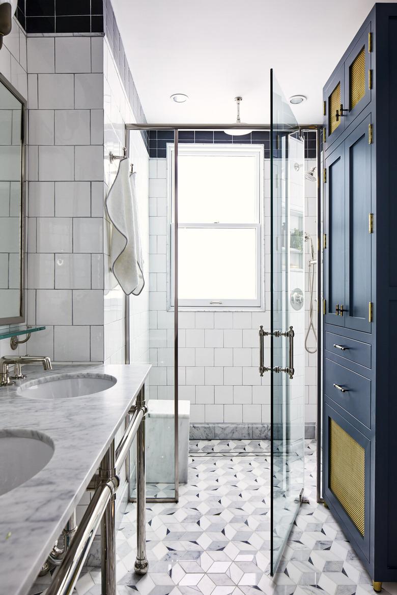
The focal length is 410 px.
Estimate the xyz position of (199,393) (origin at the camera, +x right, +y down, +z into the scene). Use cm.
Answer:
(1, 85, 366)

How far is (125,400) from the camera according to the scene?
1.23m

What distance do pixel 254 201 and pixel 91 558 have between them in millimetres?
2925

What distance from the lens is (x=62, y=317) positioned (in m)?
1.97

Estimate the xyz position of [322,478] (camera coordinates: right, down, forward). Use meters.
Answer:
(0.73, 1.07, 2.45)

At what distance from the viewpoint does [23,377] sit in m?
1.53

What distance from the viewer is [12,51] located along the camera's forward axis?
5.82ft

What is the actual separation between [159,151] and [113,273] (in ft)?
3.64

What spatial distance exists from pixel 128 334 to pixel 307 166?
2340mm

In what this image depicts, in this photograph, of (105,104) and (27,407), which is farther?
(105,104)

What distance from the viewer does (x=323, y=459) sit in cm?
241

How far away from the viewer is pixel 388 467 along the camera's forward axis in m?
1.68

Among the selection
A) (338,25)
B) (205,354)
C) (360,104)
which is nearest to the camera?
(360,104)

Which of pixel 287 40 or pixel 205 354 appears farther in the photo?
pixel 205 354

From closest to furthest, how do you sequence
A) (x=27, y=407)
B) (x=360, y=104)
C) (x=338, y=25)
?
(x=27, y=407)
(x=360, y=104)
(x=338, y=25)

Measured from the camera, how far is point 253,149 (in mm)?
3691

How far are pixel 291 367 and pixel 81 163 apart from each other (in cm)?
141

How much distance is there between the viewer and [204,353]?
3.65m

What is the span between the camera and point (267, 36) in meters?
2.29

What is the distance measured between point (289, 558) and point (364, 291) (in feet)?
4.23

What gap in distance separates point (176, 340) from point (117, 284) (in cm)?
54

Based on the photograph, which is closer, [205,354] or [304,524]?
[304,524]

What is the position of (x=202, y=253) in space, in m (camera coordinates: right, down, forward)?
(0.03, -0.40, 3.73)
